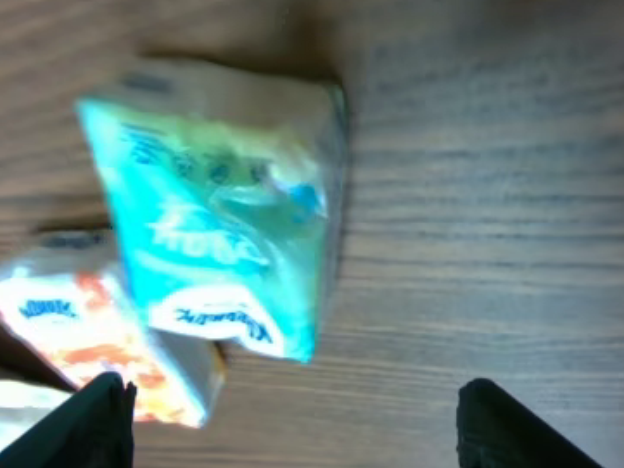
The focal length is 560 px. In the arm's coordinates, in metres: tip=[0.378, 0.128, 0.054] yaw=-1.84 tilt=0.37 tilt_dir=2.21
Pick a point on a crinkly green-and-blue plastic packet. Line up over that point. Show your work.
Crinkly green-and-blue plastic packet: pixel (216, 140)
Spot straight below the gripper: (369, 181)
Error right in the image ≈ -0.028 m
Error up in the image ≈ 0.025 m
Image right, in the arm's axes = (cos(yaw), sin(yaw)) = (cos(-1.84), sin(-1.84)) = (-0.266, -0.964)
Image up, in the arm's axes = (-sin(yaw), cos(yaw)) = (0.964, -0.266)
Move = error right × image right + error up × image up = -0.028 × (-0.266, -0.964) + 0.025 × (0.964, -0.266) = (0.032, 0.020) m
Target = tip + move = (0.378, 0.128) + (0.032, 0.020) = (0.410, 0.148) m
Length of the move = √(0.032² + 0.020²) = 0.038 m
Lined up already (within 0.02 m)? 0.038 ≥ 0.02, so no
